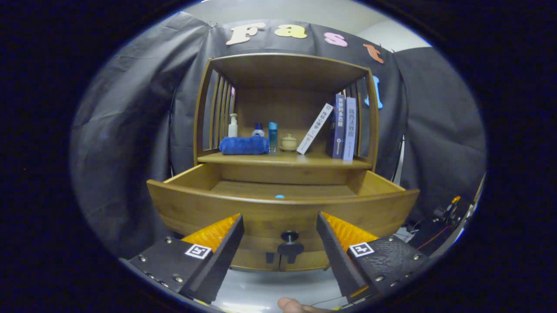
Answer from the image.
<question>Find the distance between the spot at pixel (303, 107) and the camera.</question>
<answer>68.4 cm</answer>
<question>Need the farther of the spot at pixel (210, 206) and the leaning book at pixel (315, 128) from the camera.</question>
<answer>the leaning book at pixel (315, 128)</answer>
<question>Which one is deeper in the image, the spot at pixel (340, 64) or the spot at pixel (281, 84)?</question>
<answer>the spot at pixel (281, 84)</answer>
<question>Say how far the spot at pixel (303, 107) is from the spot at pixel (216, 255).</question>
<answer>75.1 cm</answer>
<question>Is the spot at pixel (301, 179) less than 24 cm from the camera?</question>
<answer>no</answer>
